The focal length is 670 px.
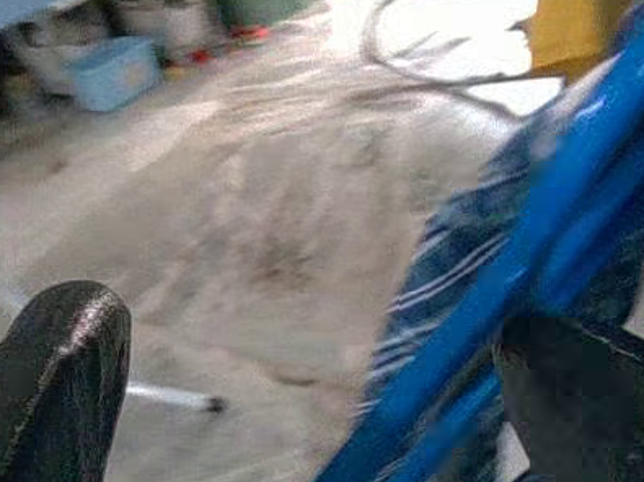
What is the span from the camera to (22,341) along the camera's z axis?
7.5 centimetres

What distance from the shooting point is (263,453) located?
959mm

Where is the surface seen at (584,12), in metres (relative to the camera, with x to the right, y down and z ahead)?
(0.308, -0.269, 0.827)

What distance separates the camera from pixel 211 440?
99.7 cm

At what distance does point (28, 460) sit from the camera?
6.1 centimetres

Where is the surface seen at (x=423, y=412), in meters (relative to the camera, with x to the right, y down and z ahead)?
(0.015, 0.026, 0.100)

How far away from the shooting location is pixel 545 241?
0.098 meters

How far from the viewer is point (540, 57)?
87.0 cm

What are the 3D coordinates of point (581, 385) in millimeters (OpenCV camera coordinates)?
(30, 17, 78)

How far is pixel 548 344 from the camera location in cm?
8.9

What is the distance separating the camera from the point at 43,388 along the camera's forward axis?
0.213 feet

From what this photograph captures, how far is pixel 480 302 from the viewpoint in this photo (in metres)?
0.102
